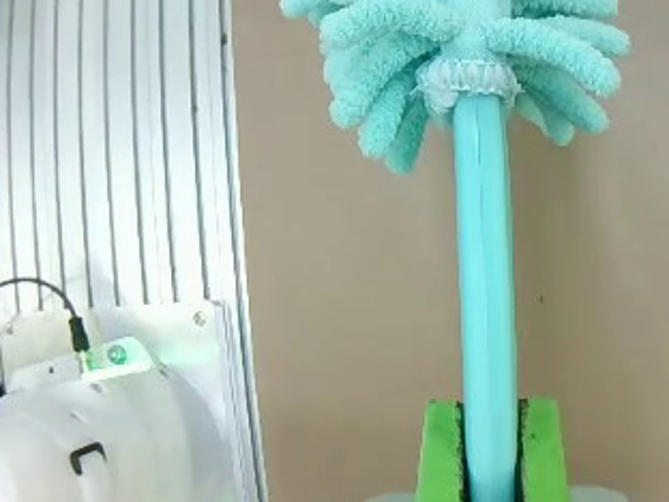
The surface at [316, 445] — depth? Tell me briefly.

46 cm.

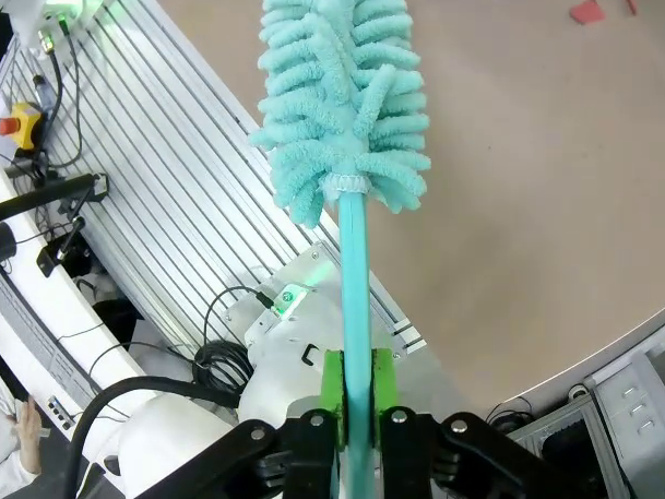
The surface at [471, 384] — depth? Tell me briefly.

46 cm.

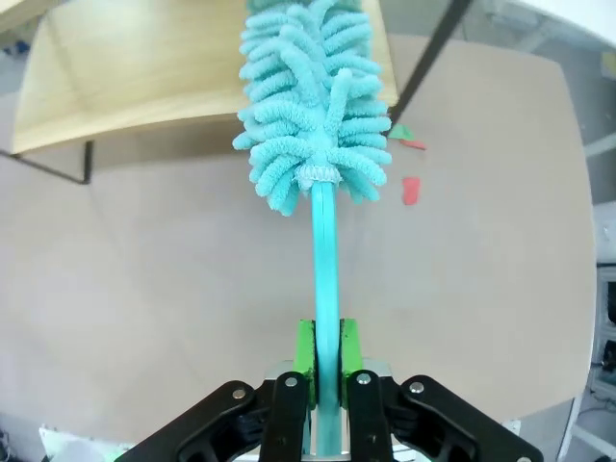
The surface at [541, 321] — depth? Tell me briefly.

43 cm.

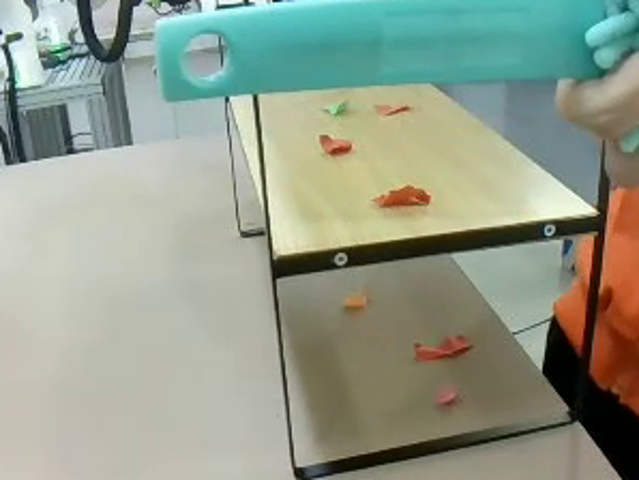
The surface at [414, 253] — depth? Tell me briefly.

44 cm.

